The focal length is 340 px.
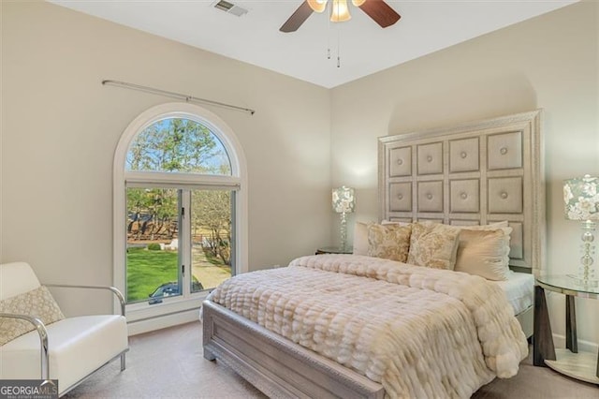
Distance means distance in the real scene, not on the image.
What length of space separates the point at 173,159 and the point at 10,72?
1493mm

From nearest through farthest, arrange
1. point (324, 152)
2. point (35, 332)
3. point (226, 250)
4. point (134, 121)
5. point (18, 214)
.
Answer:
point (35, 332) < point (18, 214) < point (134, 121) < point (226, 250) < point (324, 152)

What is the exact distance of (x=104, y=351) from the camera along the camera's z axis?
95.3 inches

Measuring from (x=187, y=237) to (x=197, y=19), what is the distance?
86.8 inches

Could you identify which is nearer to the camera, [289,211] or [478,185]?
[478,185]

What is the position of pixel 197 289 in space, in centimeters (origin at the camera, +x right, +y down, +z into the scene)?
(-117, 104, 395)

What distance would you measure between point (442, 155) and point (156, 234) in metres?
3.20

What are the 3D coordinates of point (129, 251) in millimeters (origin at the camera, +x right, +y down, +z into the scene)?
(-1725, 527, 3488)

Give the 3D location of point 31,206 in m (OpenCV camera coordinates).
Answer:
(-2.24, 0.06, 2.87)

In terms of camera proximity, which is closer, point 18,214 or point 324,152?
point 18,214

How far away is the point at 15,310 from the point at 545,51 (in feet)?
15.6

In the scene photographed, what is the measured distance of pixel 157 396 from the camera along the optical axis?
2324mm

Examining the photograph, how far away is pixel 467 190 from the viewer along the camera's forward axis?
3559 mm

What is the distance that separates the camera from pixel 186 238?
379cm

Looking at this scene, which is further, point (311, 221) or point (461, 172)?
point (311, 221)

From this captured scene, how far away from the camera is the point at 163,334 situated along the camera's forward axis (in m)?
3.43

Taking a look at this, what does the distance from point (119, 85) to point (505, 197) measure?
387cm

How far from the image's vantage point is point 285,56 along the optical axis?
13.3 ft

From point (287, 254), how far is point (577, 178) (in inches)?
124

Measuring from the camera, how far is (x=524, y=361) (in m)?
2.85

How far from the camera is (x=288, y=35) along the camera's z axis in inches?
139

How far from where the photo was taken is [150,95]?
352 cm

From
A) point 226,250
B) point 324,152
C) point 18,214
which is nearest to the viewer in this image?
point 18,214
